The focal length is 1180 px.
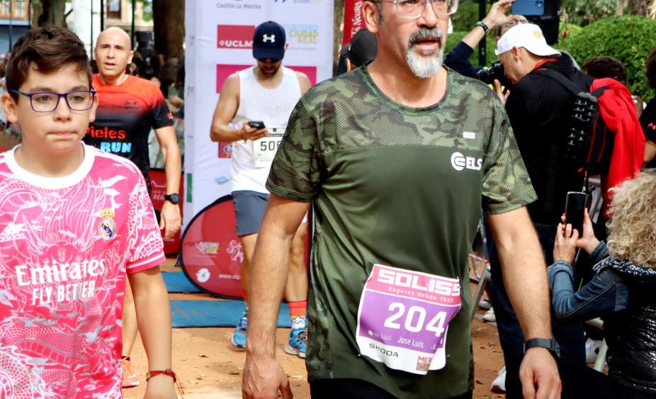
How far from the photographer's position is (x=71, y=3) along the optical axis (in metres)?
68.5

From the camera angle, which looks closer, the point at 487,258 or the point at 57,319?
the point at 57,319

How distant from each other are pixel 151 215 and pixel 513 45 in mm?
3563

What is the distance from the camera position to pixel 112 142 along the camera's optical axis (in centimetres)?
748

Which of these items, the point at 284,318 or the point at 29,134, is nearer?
the point at 29,134

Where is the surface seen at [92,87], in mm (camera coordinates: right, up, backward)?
(-673, 320, -3371)

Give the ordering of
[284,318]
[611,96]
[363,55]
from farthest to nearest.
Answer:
[284,318] → [363,55] → [611,96]

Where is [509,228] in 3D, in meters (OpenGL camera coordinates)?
(0.55, -0.09, -3.59)

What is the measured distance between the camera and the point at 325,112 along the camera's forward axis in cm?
346

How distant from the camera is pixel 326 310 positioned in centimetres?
346

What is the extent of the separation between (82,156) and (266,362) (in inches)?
31.2

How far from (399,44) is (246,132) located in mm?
4270

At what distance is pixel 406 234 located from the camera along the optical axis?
3393 mm

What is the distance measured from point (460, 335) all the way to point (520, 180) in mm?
511

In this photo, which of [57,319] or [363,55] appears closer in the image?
[57,319]

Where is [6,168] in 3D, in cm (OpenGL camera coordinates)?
(-88, 9, -324)

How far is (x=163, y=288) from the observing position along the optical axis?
3.39m

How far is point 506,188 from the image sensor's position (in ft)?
11.7

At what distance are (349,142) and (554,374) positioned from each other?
90 cm

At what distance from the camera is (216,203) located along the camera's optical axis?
403 inches

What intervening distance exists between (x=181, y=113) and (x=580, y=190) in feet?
30.0

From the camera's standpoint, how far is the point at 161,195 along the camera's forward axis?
12055 millimetres

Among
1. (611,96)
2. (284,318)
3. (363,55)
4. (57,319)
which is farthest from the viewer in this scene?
(284,318)
